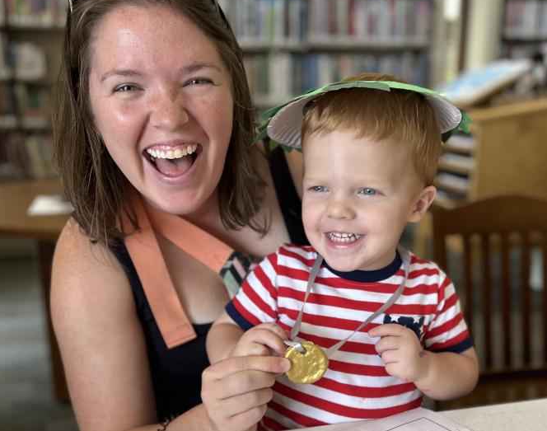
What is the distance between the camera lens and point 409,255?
1.06 metres

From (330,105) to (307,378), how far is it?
45 cm

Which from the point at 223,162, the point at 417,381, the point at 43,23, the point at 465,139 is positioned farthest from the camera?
the point at 43,23

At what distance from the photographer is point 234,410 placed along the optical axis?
835 mm

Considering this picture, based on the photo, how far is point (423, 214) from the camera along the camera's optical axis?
40.8 inches

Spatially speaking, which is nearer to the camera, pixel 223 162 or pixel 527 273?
pixel 223 162

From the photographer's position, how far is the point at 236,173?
1.22 m

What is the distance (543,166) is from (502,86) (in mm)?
532

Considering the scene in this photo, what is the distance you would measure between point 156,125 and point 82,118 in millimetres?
178

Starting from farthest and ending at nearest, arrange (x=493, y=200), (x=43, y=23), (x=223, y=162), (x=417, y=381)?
(x=43, y=23), (x=493, y=200), (x=223, y=162), (x=417, y=381)

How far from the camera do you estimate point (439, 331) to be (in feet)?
3.35

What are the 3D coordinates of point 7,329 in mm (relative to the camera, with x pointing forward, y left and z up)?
(3333, 1550, -663)

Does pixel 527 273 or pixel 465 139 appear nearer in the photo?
pixel 527 273

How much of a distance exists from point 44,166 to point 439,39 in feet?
11.7

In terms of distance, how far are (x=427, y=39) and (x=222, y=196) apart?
170 inches

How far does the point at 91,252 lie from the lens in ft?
3.63

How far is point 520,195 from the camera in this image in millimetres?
1609

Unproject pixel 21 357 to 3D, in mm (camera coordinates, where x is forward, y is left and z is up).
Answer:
(3011, 1327, -747)

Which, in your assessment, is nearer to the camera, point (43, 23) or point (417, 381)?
point (417, 381)

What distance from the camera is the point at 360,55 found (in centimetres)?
502

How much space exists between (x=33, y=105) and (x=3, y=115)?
25 cm

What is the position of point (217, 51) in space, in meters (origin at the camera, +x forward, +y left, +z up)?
(1.06, 0.10, 0.30)

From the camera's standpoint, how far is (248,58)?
15.7 ft
